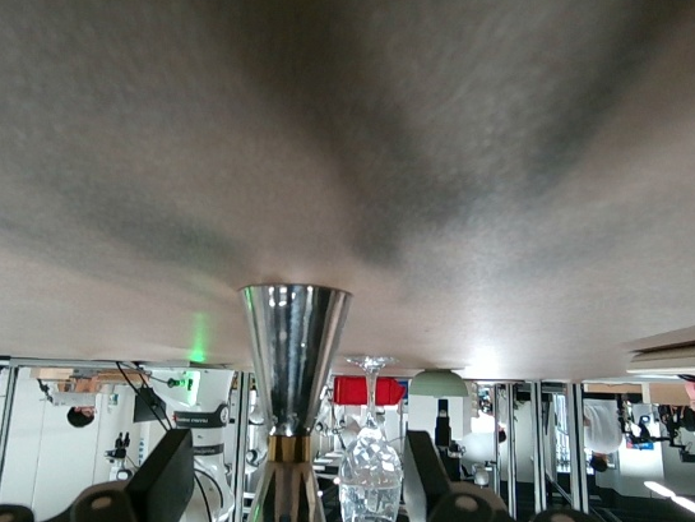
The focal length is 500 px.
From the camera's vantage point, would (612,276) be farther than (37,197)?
Yes

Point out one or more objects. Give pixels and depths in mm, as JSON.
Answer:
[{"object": "jigger", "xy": [288, 405], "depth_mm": 164}]

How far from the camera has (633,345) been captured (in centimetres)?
33.8

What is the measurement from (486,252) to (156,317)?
196 mm

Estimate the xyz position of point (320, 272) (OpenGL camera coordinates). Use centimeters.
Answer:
(-0.8, -0.3, -14.3)

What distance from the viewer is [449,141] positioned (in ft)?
0.212

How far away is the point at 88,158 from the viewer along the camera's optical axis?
71 millimetres

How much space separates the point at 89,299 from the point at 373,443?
465 millimetres

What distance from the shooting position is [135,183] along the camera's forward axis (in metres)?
0.079

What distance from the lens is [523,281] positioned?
0.149 m

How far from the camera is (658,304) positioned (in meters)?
0.181

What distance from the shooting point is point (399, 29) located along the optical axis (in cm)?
4.5

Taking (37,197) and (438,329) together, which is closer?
(37,197)

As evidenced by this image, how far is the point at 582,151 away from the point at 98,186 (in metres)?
0.074

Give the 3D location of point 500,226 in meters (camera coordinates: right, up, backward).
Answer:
(0.030, 0.007, -0.099)

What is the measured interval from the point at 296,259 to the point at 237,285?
4.4cm

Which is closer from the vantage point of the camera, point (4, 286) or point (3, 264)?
point (3, 264)

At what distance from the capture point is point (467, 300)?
18.6 cm
